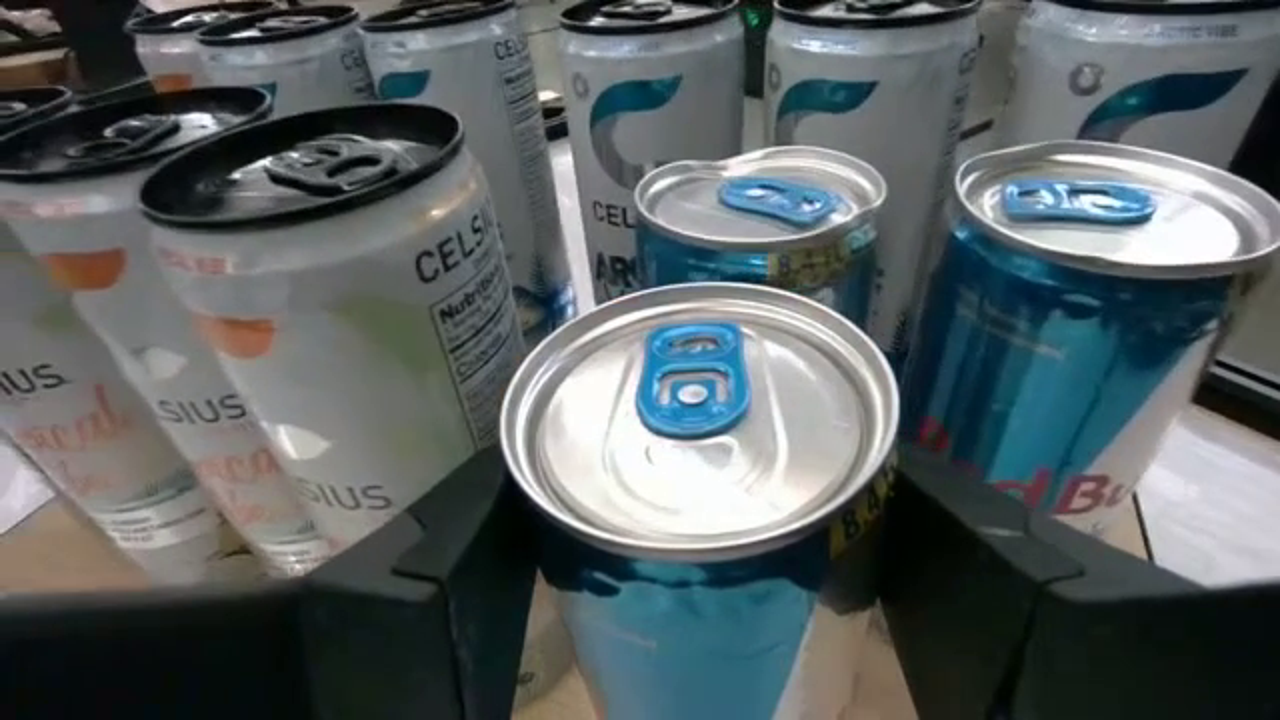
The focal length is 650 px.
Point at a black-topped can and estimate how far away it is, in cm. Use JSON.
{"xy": [283, 51], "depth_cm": 21.1}
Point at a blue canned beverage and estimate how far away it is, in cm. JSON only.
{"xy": [1109, 251], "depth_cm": 11.4}
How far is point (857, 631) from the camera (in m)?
0.09
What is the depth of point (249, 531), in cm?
17.8
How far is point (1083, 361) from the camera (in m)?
0.12
